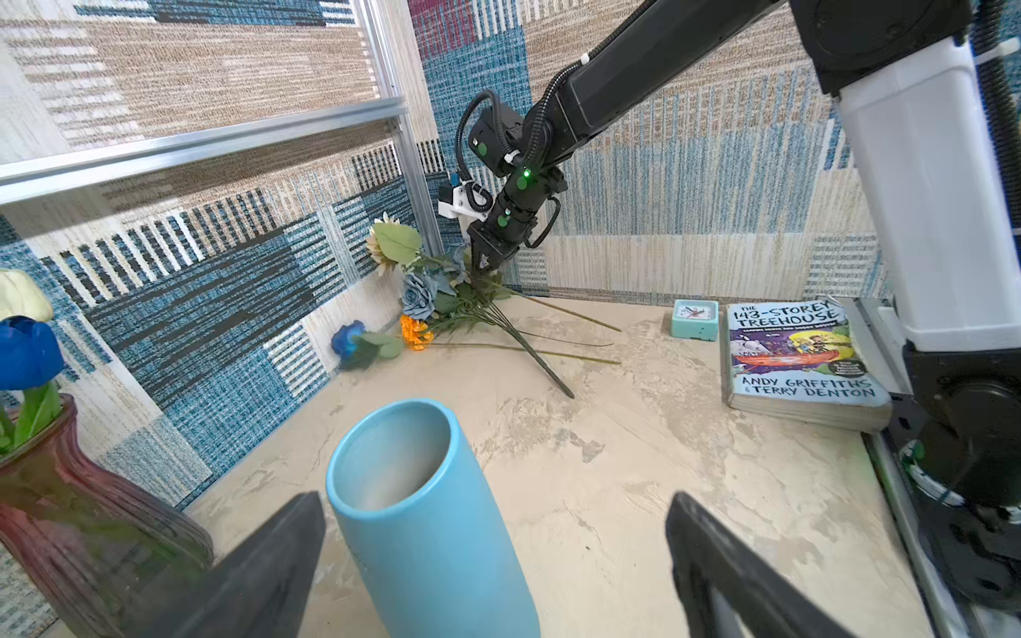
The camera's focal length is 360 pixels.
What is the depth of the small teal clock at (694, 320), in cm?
58.5
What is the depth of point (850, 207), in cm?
48.9
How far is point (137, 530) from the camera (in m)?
0.332
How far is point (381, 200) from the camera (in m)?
0.754
